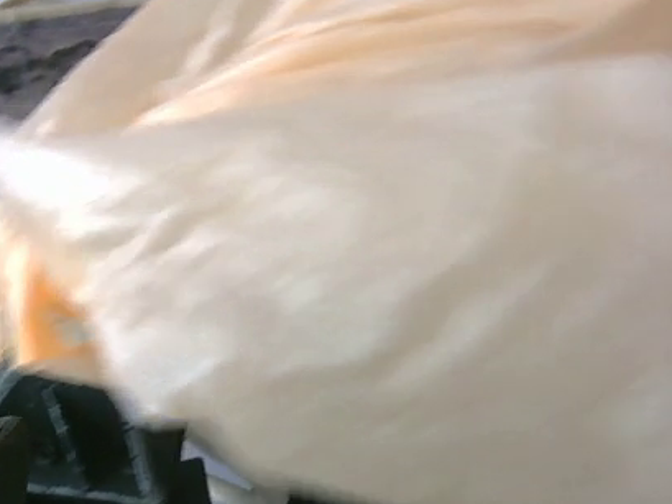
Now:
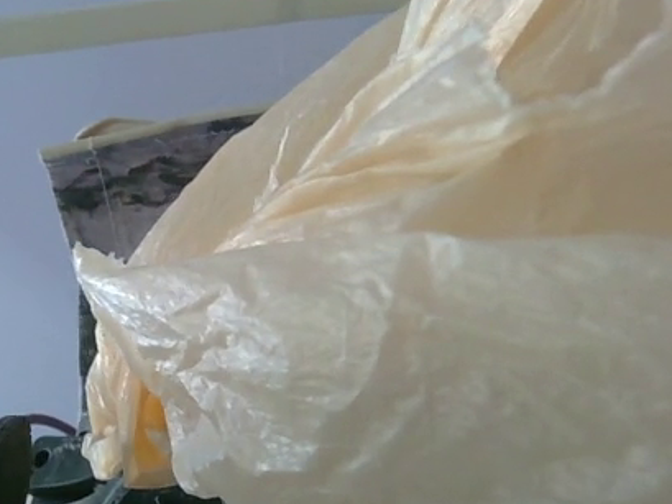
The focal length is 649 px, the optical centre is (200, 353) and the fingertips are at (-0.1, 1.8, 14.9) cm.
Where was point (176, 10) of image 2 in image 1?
out of view
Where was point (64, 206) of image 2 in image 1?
out of view
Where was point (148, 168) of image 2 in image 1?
[74, 52]
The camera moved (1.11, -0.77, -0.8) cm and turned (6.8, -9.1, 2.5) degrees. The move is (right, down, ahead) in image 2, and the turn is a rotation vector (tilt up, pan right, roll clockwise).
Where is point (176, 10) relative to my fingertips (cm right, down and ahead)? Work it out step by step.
Match in image 1: out of view, so can't triangulate
Depth by eye ≈ 25.2 cm
Right of the camera ≈ -0.9 cm
Down from the camera ≈ -13.5 cm
Offset = (right, down, depth) - fingertips = (-0.9, -13.5, 25.2) - (-0.1, 1.8, 14.9) = (-0.8, -15.3, 10.3) cm
Between the fingers? no
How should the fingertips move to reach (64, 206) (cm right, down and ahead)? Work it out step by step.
Match in image 1: out of view, so can't triangulate
Depth by eye ≈ 32.7 cm
Right of the camera = (x - centre x) * depth / focal length = (64 - 200) * 32.7 / 649 = -6.9 cm
Down from the camera = (y - centre y) * depth / focal length = (206 - 353) * 32.7 / 649 = -7.4 cm
Offset = (right, down, depth) - fingertips = (-6.9, -7.4, 32.7) - (-0.1, 1.8, 14.9) = (-6.8, -9.2, 17.8) cm
Between the fingers? no
